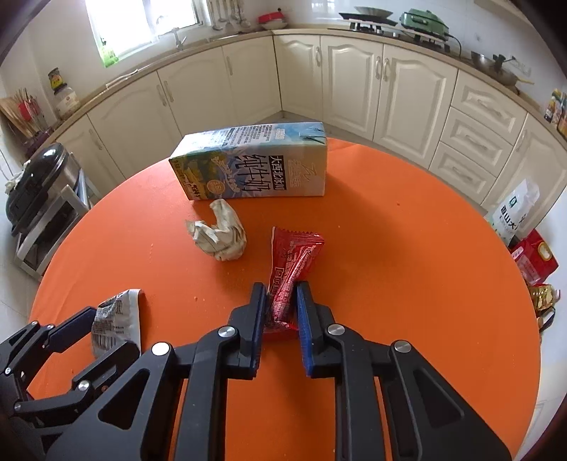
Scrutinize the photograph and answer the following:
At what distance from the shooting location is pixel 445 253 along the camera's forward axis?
0.134m

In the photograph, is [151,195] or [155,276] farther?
[151,195]

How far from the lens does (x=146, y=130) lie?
1.003m

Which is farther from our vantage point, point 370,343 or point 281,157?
point 281,157

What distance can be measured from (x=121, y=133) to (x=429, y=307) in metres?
1.386

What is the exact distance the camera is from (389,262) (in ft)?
0.450

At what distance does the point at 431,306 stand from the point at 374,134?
1419 millimetres

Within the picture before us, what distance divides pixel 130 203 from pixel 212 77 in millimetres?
1316

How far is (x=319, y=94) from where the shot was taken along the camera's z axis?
4.279ft

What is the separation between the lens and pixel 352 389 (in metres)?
0.049

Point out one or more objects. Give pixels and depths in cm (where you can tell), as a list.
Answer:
- milk carton (255, 170): 16.0 cm
- red snack wrapper (294, 262): 12.5 cm
- crumpled paper ball (220, 236): 13.5 cm
- black appliance (35, 184)

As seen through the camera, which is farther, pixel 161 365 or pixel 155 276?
pixel 155 276

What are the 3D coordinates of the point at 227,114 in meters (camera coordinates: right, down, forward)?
(-0.356, -0.837, 1.349)

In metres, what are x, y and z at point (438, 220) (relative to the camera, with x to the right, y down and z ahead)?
(0.138, -0.011, 0.151)

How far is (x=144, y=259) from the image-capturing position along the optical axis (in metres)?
0.162

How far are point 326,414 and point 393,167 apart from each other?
21.6 cm

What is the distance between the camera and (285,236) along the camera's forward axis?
13.7cm

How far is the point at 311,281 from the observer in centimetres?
13.8
